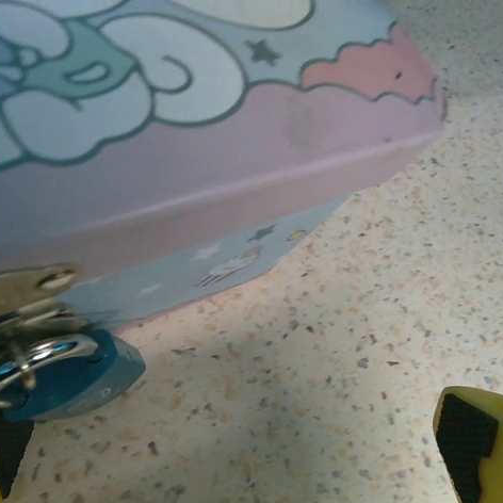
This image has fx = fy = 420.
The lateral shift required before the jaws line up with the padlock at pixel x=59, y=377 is 31 millimeters left.
